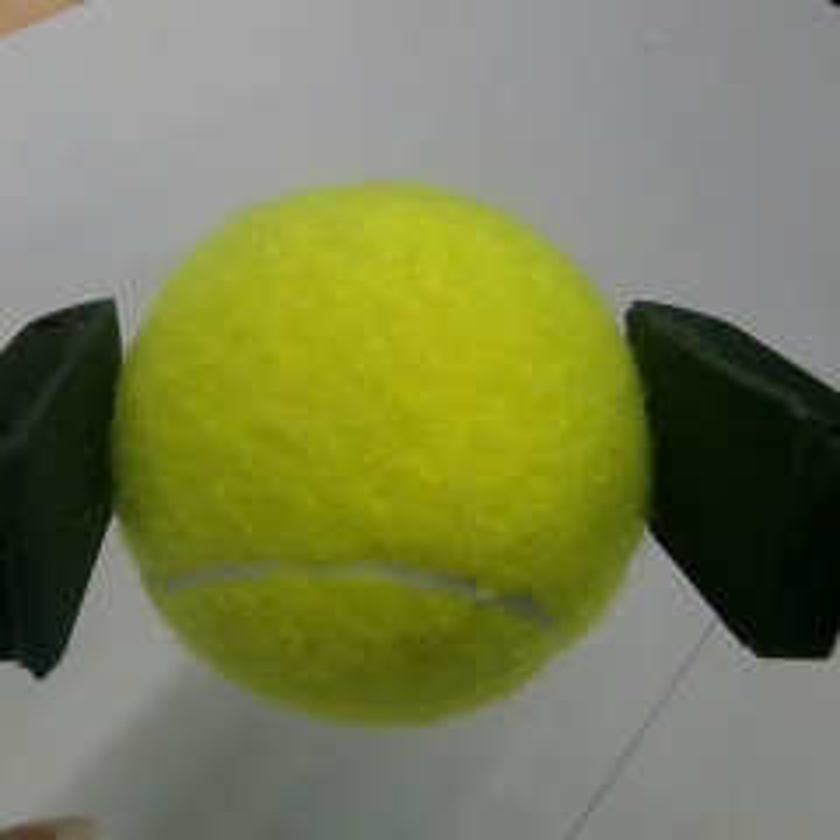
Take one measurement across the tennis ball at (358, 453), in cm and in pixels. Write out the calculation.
True size ≈ 6.2 cm
Edge pixels: (113, 453), (645, 453)
Size in pixels = 645 - 113 = 532 px
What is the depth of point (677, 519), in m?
0.096
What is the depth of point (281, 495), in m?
0.072
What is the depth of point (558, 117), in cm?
29.4
